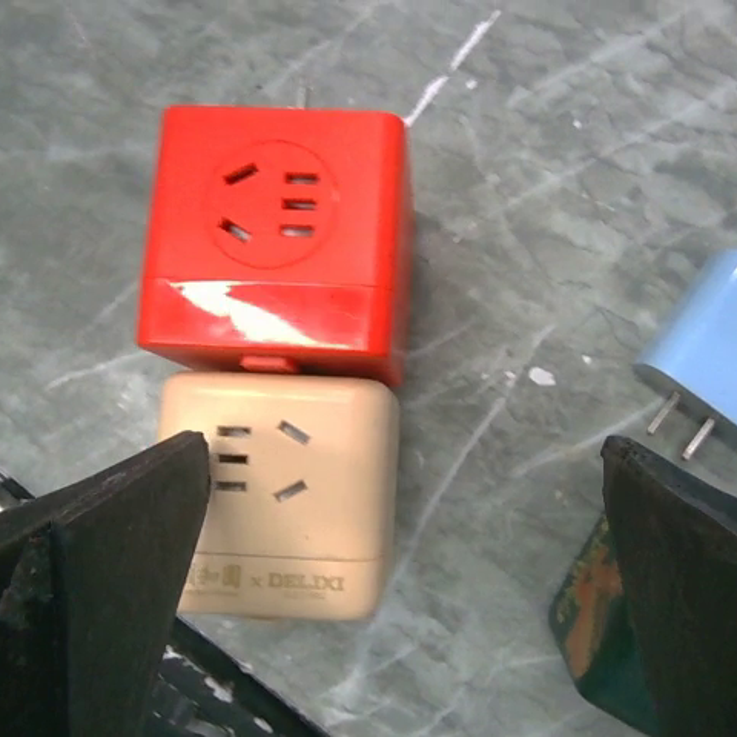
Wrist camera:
Left or right: which way must the jaws travel to line up with the beige cube socket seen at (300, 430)?
[a] left [b] right
=> a
what is distance of the beige cube socket to the camera
[a] 157mm [b] 337mm
=> a
